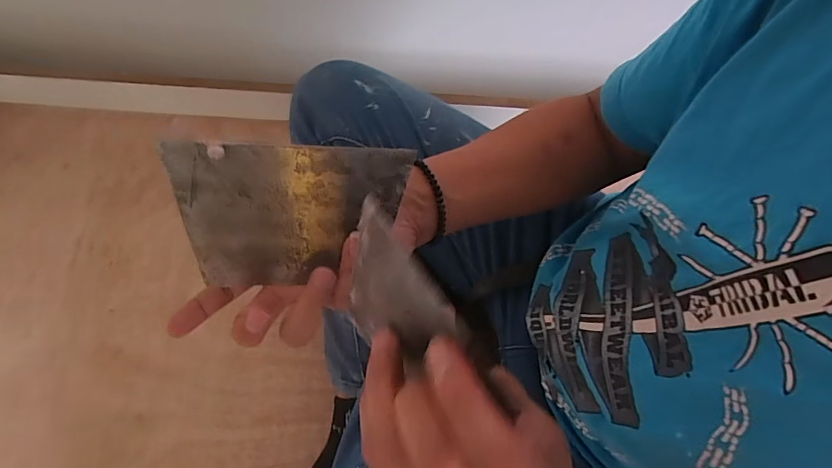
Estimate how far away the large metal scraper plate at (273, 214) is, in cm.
28.0
